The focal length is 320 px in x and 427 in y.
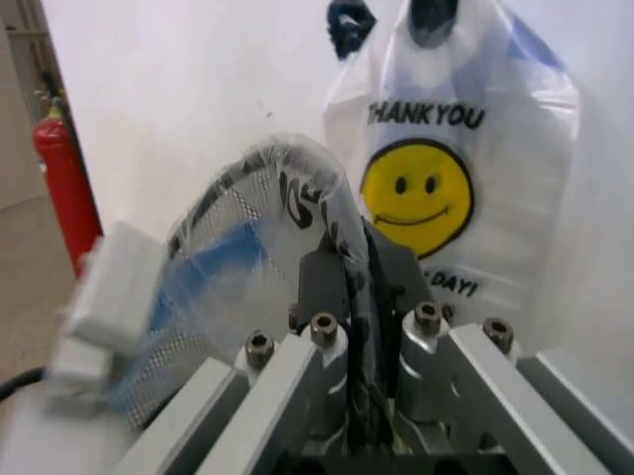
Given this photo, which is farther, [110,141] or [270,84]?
[110,141]

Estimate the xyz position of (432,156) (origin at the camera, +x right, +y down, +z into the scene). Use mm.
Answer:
(137, -72, 369)

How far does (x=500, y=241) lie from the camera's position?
14.81 inches

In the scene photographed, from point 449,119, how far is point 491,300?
0.177 metres

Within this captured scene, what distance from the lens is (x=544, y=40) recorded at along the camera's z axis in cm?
32.0

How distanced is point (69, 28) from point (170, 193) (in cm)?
31.1

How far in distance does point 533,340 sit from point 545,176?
6.88 inches

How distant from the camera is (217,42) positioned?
0.493 metres

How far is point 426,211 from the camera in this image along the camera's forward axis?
38.6cm

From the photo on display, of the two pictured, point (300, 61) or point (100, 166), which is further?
point (100, 166)

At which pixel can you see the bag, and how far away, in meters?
(258, 228), 0.157 meters

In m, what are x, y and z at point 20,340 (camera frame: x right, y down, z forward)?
(-0.859, 0.221, 0.930)

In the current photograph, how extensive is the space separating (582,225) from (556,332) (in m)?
0.110

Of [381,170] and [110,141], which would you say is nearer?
[381,170]

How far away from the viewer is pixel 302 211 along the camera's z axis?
133mm

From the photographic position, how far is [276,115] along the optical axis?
487mm

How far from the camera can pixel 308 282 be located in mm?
103

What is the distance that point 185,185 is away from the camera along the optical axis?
2.038 ft
